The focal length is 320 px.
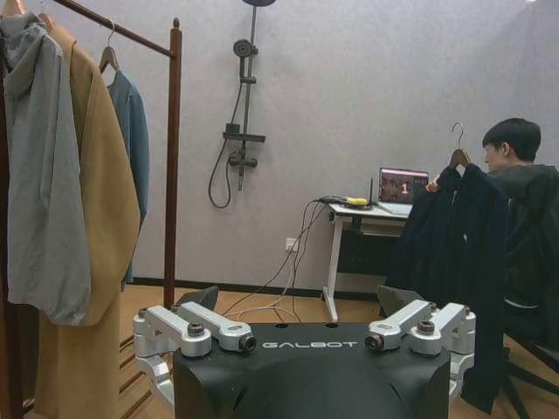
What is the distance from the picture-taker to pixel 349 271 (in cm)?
200.5

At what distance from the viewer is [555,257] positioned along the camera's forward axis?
3.821ft

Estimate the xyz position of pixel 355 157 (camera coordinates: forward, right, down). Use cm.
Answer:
(204.0, 53.4, -31.3)

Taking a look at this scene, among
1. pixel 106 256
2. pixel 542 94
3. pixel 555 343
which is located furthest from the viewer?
pixel 542 94

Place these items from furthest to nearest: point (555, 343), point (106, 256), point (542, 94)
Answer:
point (542, 94)
point (555, 343)
point (106, 256)

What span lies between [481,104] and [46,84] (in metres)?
2.305

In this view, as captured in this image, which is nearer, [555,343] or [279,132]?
[555,343]

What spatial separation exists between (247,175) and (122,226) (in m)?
1.349

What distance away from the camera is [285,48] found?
1.909 m

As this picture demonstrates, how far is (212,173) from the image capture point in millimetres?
2033

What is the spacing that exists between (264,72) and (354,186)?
0.918 metres

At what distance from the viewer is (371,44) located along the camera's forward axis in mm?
1922

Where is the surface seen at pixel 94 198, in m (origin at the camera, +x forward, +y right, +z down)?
(0.681, -0.387, -0.016)

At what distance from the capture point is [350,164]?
204.7cm

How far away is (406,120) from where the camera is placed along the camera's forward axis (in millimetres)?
2009

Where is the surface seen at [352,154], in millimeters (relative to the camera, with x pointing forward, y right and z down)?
(2036, 510, -335)

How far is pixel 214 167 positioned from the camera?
6.650ft

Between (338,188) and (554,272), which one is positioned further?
(338,188)

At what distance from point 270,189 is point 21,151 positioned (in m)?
1.508

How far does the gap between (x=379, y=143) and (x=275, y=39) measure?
2.986ft

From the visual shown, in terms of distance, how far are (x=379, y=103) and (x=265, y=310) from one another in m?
1.486

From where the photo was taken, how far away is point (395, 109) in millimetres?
1996

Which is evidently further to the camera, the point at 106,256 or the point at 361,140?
the point at 361,140
